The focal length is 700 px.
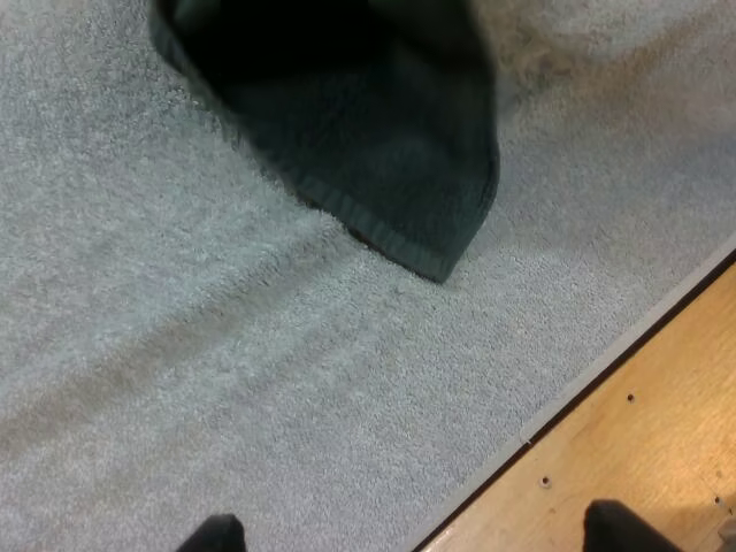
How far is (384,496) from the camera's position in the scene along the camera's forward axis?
1.038 feet

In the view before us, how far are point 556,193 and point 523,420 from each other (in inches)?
5.07

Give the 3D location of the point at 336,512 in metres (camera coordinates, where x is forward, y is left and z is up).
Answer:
(0.309, 0.020, -0.098)

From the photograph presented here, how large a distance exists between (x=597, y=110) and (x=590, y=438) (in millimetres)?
192

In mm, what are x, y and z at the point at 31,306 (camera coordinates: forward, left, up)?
(308, 153, -8)

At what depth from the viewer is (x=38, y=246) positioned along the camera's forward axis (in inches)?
12.47

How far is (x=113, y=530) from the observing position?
28.8cm

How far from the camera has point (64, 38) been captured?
352mm

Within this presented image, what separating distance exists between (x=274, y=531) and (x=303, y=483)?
0.02 metres

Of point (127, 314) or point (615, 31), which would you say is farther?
point (615, 31)

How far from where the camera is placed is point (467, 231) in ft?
1.21

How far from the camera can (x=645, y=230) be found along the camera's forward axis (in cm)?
39.5

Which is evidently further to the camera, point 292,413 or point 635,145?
point 635,145

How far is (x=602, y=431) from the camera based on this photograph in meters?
0.35

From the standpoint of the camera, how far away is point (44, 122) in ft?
1.10

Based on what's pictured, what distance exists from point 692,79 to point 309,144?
24.7 centimetres

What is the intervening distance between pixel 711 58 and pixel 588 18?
0.09 metres

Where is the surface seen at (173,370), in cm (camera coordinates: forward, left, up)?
(31.3, 9.3, -3.7)

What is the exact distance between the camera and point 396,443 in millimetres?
325

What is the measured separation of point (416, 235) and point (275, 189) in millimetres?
75
